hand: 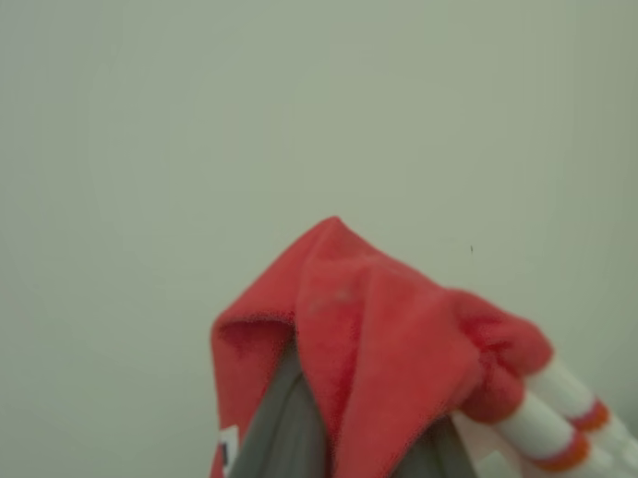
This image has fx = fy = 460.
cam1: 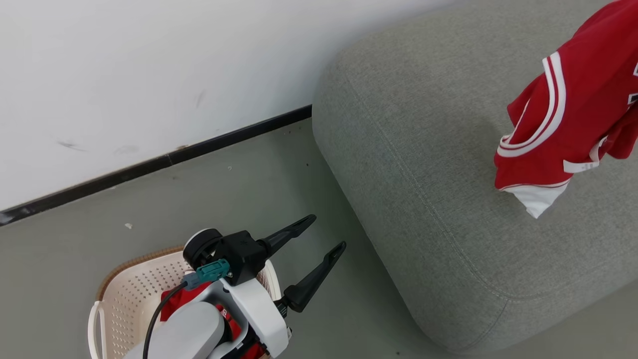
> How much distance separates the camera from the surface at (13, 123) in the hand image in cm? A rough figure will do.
The surface at (13, 123) in the hand image sits about 45 centimeters away.
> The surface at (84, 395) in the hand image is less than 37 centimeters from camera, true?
no
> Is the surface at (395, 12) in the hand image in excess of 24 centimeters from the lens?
yes
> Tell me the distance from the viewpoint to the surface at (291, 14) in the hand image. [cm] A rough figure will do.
It's about 44 centimeters away.
